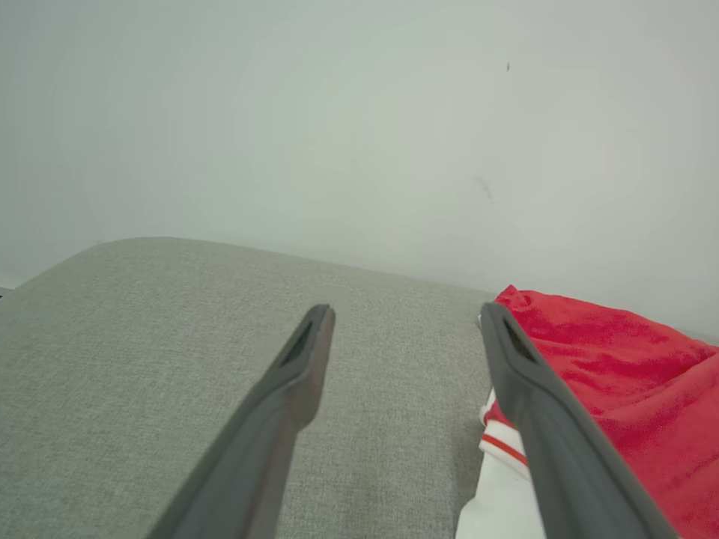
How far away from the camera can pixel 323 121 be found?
527 mm

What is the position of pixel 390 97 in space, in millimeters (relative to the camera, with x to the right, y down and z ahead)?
(42, -238, 501)

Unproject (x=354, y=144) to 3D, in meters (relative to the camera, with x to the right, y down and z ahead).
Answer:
(-0.008, -0.183, 0.536)

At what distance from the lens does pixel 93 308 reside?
0.307 m

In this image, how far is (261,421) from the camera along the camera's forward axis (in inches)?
2.68

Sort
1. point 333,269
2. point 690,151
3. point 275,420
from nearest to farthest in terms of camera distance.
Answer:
point 275,420 → point 333,269 → point 690,151

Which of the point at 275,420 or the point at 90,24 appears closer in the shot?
the point at 275,420

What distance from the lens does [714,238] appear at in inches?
21.53

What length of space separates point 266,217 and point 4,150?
1.375 feet

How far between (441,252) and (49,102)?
0.627 metres

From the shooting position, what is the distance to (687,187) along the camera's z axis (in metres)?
0.512

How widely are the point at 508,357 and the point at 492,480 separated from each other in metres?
0.143

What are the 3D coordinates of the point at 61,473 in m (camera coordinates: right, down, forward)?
(-0.147, 0.101, 0.192)

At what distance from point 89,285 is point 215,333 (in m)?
0.138

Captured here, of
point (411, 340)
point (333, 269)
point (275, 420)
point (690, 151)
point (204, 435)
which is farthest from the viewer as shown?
point (690, 151)

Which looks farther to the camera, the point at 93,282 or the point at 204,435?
the point at 93,282

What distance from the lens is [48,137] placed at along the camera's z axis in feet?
1.908

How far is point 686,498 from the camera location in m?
0.196

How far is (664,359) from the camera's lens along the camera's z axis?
0.990ft

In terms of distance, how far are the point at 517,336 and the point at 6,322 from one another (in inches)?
14.32

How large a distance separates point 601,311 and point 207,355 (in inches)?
13.00

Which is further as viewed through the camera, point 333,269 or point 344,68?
point 344,68

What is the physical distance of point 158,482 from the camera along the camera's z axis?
0.193 m
